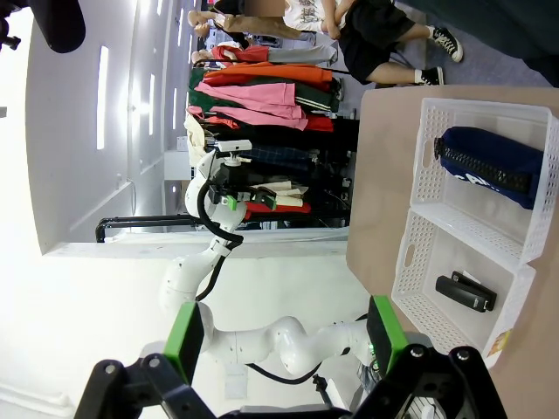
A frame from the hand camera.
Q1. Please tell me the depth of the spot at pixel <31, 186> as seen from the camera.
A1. Roughly 168.7 cm from the viewpoint.

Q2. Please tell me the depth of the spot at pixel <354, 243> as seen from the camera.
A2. Roughly 103.5 cm from the viewpoint.

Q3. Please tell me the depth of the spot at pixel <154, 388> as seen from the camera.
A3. Roughly 9.0 cm from the viewpoint.

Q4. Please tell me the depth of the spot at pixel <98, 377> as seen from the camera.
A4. Roughly 8.7 cm from the viewpoint.

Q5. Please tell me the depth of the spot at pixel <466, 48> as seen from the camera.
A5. Roughly 137.2 cm from the viewpoint.

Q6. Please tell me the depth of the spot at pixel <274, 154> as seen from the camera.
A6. Roughly 182.4 cm from the viewpoint.

